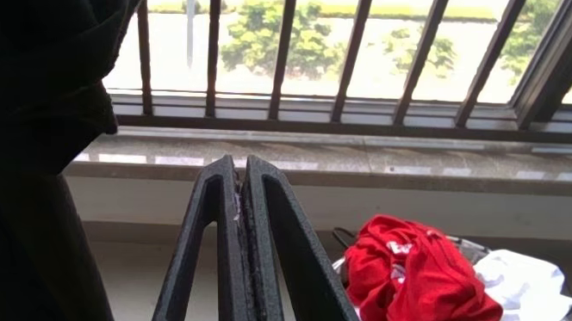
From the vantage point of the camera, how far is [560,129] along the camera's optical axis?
1.325 meters

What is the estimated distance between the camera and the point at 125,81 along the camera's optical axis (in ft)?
3.957

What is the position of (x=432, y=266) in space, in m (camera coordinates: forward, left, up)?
(0.748, -0.184, -0.137)

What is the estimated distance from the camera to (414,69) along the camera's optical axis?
4.194ft

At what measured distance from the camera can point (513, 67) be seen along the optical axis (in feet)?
4.339

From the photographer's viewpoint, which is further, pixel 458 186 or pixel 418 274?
pixel 458 186

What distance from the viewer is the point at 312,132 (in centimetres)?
125.8

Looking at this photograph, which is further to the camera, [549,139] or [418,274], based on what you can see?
[549,139]

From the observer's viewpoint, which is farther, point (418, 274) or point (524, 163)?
point (524, 163)

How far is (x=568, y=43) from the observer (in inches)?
47.88

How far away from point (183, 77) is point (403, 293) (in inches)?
28.40

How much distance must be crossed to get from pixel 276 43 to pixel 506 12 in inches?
18.20

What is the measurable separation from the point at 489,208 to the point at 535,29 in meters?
0.390

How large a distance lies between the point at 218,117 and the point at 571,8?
0.727 metres

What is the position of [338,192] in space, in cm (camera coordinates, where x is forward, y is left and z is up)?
(125.7, -10.8, -7.1)

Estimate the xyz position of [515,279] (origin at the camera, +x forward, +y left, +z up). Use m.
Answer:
(0.945, -0.357, -0.191)

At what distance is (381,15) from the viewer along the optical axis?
1.206m

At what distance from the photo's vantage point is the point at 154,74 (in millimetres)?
1221

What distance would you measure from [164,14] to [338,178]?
498 mm

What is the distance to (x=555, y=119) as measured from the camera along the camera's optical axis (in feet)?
4.415

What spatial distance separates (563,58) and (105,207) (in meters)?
1.013
